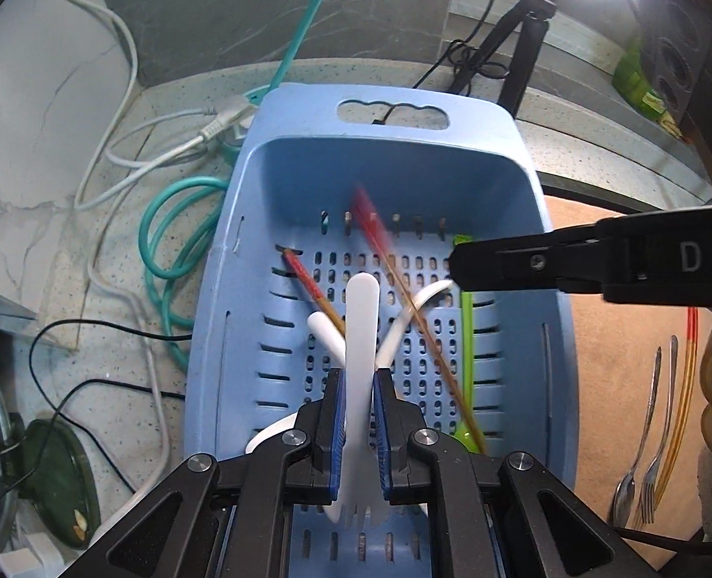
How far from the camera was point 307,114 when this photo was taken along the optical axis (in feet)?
0.567

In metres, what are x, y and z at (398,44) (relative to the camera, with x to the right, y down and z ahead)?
(0.043, -0.258, 0.248)

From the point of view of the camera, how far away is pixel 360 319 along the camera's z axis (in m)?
0.124

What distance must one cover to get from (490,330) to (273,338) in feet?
0.472

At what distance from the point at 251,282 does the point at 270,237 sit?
46mm

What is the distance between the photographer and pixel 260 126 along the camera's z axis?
0.167 metres

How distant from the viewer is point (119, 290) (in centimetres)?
21.1

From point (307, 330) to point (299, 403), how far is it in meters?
0.048

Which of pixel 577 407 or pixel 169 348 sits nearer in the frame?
pixel 577 407

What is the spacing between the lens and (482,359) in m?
0.191

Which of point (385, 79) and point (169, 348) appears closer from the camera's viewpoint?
point (169, 348)

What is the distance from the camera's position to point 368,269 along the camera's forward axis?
21.6 centimetres

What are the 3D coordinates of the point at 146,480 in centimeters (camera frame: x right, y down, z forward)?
(-15.8, 14.2, 15.9)

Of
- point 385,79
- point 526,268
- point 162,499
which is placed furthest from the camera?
point 385,79

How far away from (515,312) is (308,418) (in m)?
0.142

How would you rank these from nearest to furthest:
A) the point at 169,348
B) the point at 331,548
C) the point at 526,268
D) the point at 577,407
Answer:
the point at 526,268 < the point at 577,407 < the point at 331,548 < the point at 169,348

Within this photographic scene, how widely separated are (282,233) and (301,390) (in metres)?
0.108

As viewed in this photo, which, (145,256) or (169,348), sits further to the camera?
(169,348)

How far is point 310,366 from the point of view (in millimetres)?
190

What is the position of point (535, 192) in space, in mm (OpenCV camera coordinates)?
(107, -59, 156)

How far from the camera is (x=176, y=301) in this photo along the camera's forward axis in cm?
20.8

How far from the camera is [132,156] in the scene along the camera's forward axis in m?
0.258

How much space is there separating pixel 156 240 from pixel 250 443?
0.189 meters
